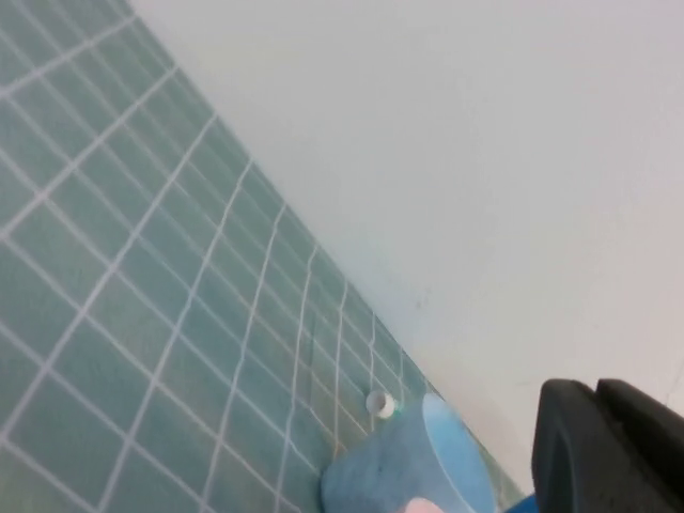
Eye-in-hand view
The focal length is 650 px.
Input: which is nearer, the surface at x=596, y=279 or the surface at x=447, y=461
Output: surface at x=447, y=461
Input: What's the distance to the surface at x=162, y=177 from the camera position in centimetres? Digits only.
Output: 43.2
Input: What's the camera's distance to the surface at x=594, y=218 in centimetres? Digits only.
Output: 60.2
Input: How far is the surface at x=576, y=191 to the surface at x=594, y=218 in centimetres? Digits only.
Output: 3.3
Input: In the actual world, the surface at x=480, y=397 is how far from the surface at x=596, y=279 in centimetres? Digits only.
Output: 18.1
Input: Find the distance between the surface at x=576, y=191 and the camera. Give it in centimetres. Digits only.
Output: 59.1
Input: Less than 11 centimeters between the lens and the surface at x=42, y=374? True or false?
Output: false
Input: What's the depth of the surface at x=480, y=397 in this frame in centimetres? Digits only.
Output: 71.3
